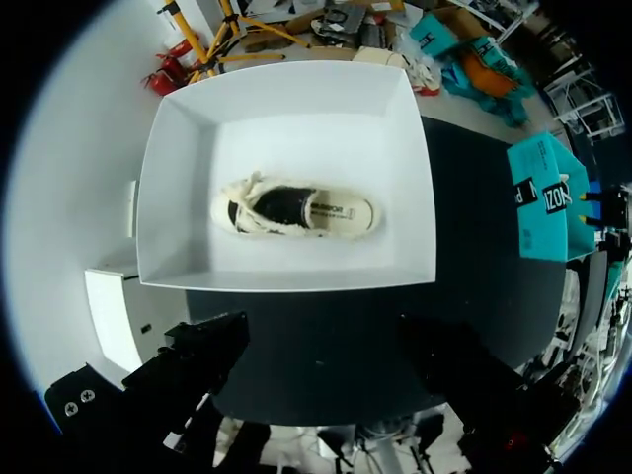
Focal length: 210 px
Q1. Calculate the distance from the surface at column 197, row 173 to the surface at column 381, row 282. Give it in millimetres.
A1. 374 millimeters

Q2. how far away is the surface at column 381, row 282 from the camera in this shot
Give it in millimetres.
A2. 225 millimeters

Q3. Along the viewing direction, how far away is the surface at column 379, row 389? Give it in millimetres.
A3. 347 millimeters

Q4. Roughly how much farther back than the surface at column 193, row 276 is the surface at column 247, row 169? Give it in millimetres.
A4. 54 millimeters

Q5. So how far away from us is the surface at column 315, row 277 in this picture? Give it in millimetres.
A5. 282 millimeters

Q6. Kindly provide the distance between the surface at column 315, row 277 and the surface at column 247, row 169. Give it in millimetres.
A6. 224 millimeters

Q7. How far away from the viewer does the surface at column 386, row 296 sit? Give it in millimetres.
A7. 346 millimeters

